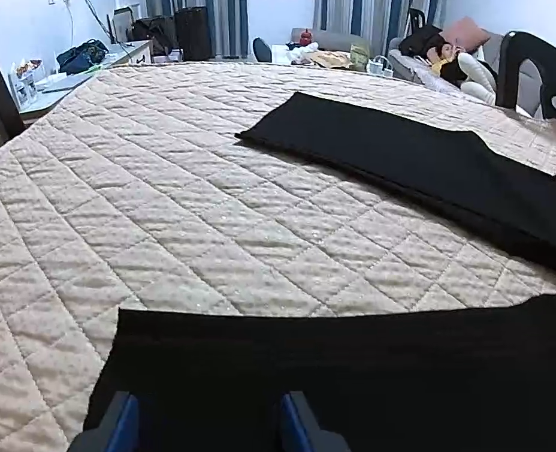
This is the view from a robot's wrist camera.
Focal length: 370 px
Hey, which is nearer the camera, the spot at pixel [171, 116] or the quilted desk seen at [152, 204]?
The quilted desk seen at [152, 204].
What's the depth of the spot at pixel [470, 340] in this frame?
0.155 m.
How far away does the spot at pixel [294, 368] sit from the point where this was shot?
0.137 m.
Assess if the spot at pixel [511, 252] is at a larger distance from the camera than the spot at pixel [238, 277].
Yep.
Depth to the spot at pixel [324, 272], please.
0.183 m.
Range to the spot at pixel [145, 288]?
0.163 m.
